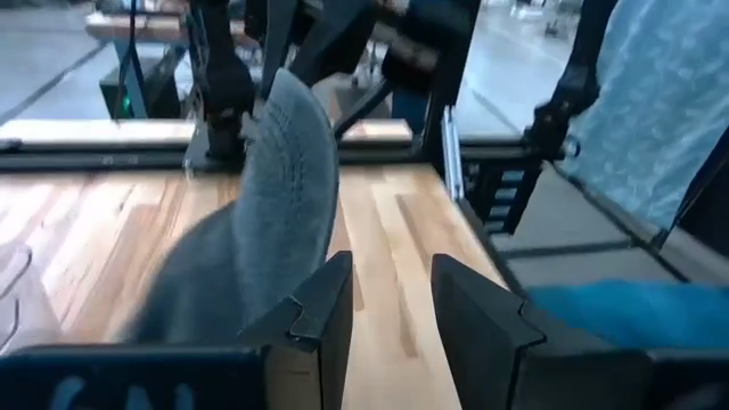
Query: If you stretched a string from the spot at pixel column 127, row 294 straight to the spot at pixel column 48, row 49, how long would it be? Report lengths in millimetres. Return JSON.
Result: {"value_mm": 4231}
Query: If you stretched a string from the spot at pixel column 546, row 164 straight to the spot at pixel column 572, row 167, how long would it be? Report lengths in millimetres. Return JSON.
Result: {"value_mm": 2175}
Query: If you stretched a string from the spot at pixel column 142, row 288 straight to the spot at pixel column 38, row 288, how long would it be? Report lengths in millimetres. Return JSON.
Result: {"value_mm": 109}
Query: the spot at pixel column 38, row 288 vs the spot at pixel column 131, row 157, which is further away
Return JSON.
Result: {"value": "spot at pixel column 131, row 157"}
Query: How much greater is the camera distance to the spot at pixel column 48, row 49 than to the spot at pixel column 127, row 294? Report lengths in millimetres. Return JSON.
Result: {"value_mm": 2922}
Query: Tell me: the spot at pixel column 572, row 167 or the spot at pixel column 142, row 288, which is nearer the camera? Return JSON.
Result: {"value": "spot at pixel column 142, row 288"}
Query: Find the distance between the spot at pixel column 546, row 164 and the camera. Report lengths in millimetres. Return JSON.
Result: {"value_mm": 757}
